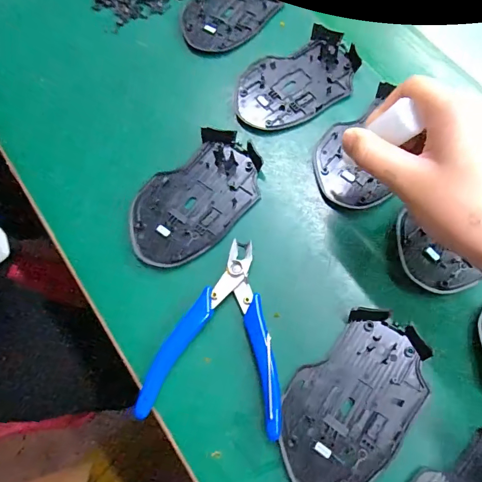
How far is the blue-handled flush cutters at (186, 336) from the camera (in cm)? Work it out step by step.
Edge pixels: (249, 242), (135, 417)
True size ~ 14.1 cm
Apparent size = sqrt((249 - 135)**2 + (417 - 242)**2) = 209 px
Focal length ~ 380 px
Distance from the camera = focal length * true size / apparent size = 380 * 14.1 / 209 = 25.6 cm
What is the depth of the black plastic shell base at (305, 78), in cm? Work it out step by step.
Edge pixels: (237, 119), (354, 45)
True size ~ 11.8 cm
Apparent size = sqrt((354 - 237)**2 + (119 - 45)**2) = 138 px
Distance from the camera = focal length * true size / apparent size = 380 * 11.8 / 138 = 32.5 cm
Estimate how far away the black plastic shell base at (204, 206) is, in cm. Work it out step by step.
Edge pixels: (137, 258), (252, 143)
True size ~ 12.4 cm
Apparent size = sqrt((252 - 137)**2 + (258 - 143)**2) = 163 px
Distance from the camera = focal length * true size / apparent size = 380 * 12.4 / 163 = 28.9 cm
